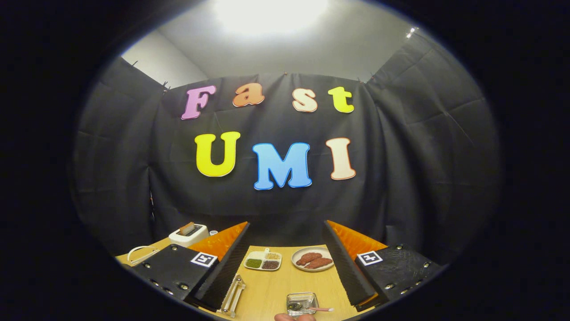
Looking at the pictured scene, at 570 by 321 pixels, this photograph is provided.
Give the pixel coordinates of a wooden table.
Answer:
[285,285]

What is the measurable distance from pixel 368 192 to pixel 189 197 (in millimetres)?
1137

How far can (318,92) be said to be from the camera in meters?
0.883

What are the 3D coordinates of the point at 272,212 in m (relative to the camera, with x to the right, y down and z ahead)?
(-0.100, 0.308, 0.802)

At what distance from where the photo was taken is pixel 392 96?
2.293ft

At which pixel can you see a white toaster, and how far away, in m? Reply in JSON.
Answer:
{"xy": [189, 234], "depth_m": 0.439}

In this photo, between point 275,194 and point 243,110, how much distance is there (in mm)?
613

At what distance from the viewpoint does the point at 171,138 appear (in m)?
0.733

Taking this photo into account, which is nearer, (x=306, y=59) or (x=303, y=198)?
(x=303, y=198)

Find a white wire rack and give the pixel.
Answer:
[141,253]

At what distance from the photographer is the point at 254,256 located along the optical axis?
0.535 metres

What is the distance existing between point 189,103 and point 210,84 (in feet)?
0.722

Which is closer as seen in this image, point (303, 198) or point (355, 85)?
point (303, 198)

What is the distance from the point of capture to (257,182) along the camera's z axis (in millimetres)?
801

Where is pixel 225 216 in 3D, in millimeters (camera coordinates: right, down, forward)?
(-384, 342, 764)

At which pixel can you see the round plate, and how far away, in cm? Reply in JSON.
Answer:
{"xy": [312, 259], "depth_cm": 50.1}

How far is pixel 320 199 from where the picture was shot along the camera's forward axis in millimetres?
833

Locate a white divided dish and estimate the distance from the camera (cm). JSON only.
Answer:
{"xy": [262, 260], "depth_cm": 50.1}

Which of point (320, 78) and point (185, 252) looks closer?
point (185, 252)

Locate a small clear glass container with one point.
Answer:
[302, 303]

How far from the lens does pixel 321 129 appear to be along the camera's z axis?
2.840 feet

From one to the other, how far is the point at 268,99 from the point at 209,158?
552 mm

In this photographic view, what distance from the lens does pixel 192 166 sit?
0.753 metres
